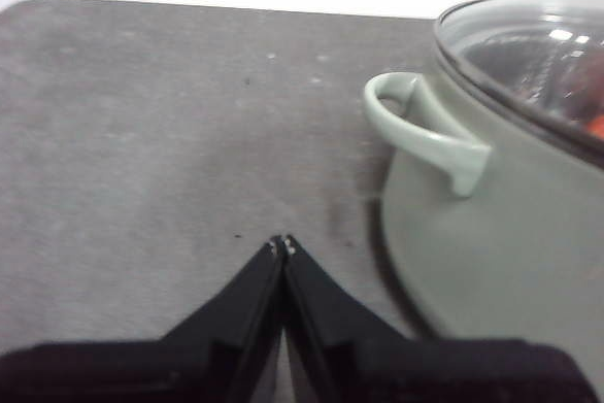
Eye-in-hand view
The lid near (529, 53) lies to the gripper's right.
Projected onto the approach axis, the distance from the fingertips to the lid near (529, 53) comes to 19.6 cm.
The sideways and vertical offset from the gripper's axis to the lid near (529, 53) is 16.1 cm right and 2.7 cm up.
